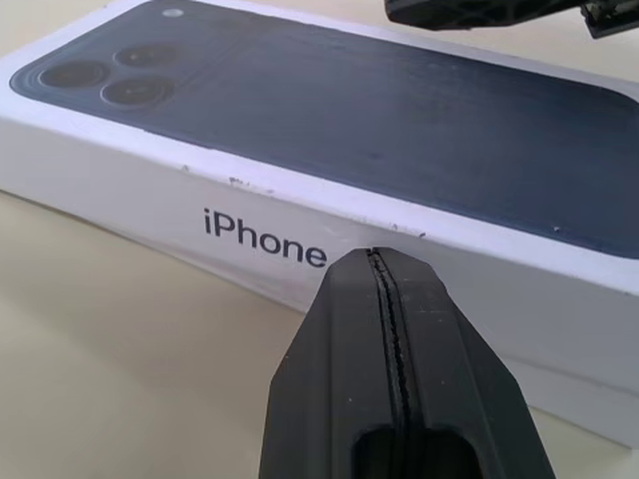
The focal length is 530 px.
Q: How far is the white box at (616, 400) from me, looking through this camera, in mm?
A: Roughly 110 mm from the viewpoint.
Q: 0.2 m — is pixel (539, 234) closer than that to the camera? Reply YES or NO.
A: YES
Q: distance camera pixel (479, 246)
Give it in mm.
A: About 96 mm from the camera.
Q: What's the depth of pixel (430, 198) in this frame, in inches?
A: Around 4.1 in.
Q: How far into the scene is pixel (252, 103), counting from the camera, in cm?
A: That's 13.1 cm.
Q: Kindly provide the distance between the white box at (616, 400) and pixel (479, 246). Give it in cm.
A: ~4.9 cm
